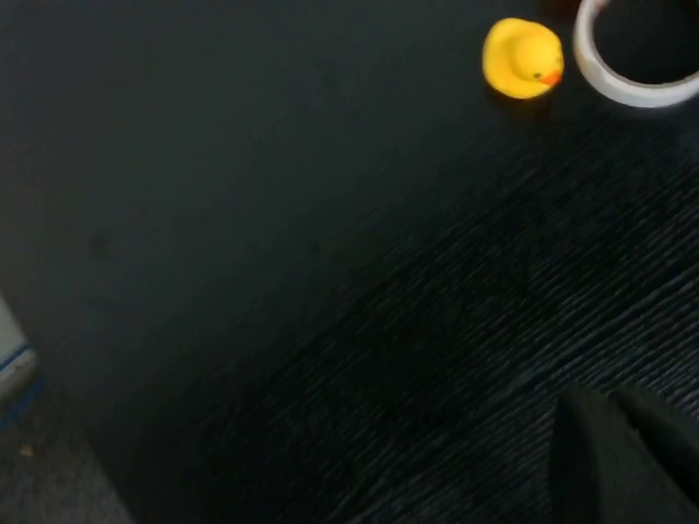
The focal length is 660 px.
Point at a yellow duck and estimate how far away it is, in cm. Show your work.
Position in the image: (522, 54)
Edge pixels: (483, 58), (563, 58)
Span in pixels = 563 - 483 = 80 px
Real span ~ 5.0 cm
Distance from the camera = focal length * real span / span in pixels = 660 * 5.0 / 80 = 41.2 cm
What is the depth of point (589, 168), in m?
0.415
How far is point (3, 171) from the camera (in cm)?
49.4
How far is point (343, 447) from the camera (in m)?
0.407
